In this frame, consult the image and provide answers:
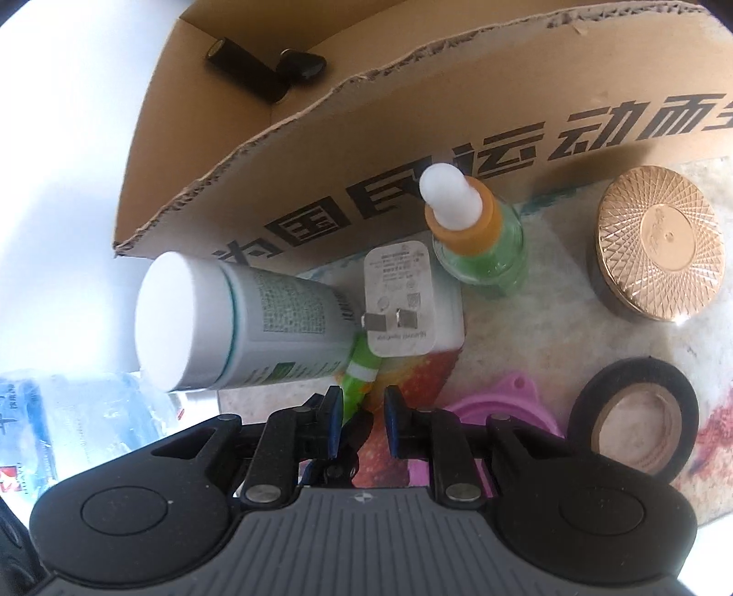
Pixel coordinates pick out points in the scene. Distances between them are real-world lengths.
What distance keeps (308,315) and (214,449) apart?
0.08 metres

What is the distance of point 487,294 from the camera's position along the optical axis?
141 mm

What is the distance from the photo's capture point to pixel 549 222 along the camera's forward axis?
0.448 ft

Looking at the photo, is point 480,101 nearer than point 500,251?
Yes

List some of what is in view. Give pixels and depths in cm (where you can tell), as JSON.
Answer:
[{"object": "green dropper bottle", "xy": [477, 234], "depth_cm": 8.0}, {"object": "white-capped bottle", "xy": [238, 321], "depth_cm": 10.6}, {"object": "water bottle", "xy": [69, 422]}, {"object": "gold-lidded jar", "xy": [660, 262]}, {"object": "small green tube", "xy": [360, 372], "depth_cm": 16.0}, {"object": "white charger plug", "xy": [403, 298], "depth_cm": 12.1}]

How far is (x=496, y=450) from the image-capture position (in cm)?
7.5

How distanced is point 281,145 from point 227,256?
8.3 centimetres

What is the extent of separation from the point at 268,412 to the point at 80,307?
59.0 cm

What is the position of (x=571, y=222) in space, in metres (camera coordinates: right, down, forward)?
(0.093, -0.041, 0.131)

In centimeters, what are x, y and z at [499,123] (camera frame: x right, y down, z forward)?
(3.7, -5.3, 8.0)

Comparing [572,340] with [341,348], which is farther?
[341,348]

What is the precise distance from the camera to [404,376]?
164 millimetres

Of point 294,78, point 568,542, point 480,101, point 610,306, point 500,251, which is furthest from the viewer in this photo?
point 294,78

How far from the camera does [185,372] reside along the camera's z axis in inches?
3.70

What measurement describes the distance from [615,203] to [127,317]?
78.7 centimetres

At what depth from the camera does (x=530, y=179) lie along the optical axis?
11.8 centimetres

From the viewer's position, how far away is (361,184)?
0.352 feet

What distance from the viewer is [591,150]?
95 millimetres
